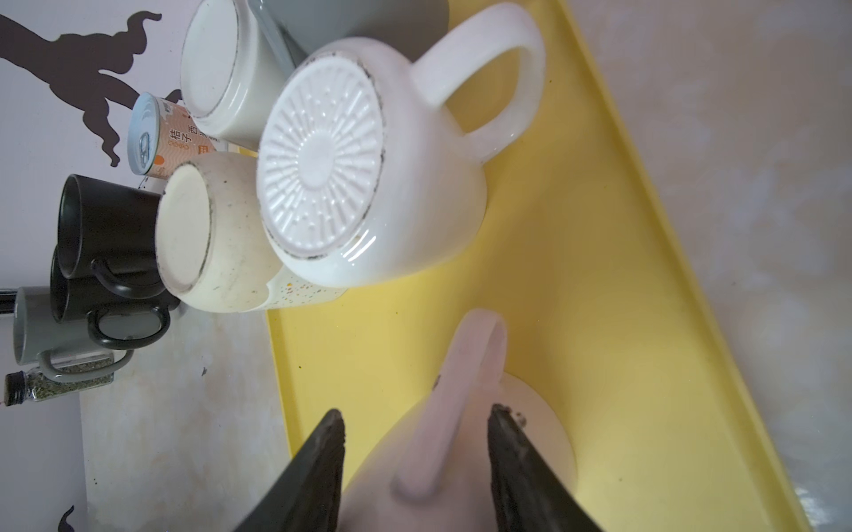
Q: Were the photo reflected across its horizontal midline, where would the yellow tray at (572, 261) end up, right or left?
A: right
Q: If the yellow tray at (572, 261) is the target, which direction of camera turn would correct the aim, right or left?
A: right
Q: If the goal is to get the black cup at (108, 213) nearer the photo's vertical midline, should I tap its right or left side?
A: left
